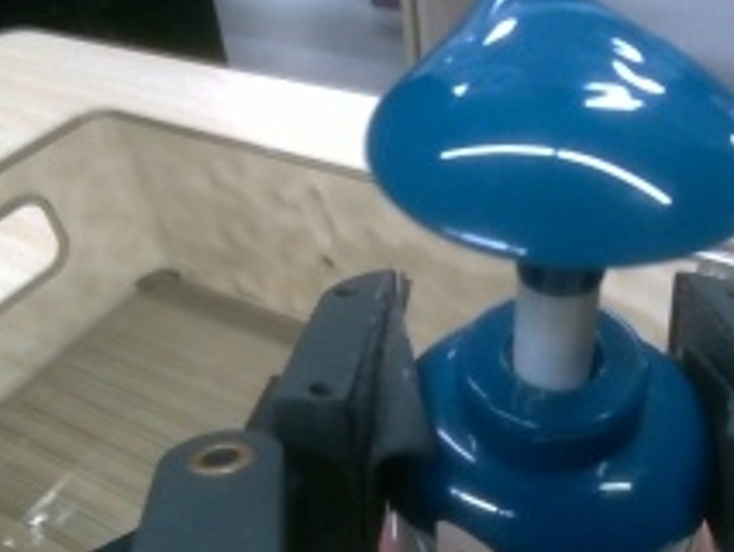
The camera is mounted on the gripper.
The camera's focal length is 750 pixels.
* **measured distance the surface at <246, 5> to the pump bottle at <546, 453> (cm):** 242.8
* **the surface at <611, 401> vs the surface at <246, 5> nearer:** surface at <611, 401>
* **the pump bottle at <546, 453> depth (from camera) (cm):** 7.2
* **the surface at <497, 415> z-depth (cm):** 7.4
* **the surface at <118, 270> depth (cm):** 31.1
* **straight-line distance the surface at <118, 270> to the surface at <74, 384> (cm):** 4.9
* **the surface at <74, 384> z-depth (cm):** 28.7
